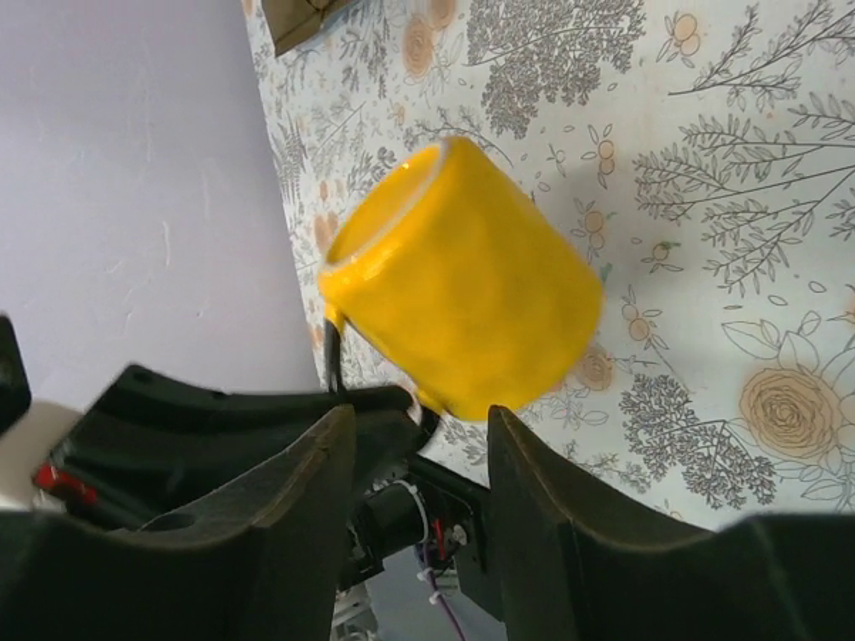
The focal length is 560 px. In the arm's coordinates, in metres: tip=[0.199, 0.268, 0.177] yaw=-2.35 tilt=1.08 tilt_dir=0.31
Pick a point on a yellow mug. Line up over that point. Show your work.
Yellow mug: pixel (448, 270)
Going straight down, the gripper lands at: (771, 304)
Error right in the picture ≈ -0.040 m
Error up in the picture ≈ 0.025 m
Picture right, in the arm's axes = (cos(yaw), sin(yaw)) = (cos(-2.35), sin(-2.35)) = (-0.703, -0.711)
Picture up, in the arm's axes = (-sin(yaw), cos(yaw)) = (0.711, -0.703)
Move = error right * picture right + error up * picture up = -0.040 * (-0.703, -0.711) + 0.025 * (0.711, -0.703) = (0.046, 0.011) m
New position = tip + move = (0.199, 0.268) + (0.046, 0.011) = (0.245, 0.279) m
Distance to move = sqrt(0.046^2 + 0.011^2) = 0.047 m
Lined up already (within 0.02 m)? 0.047 >= 0.02, so no
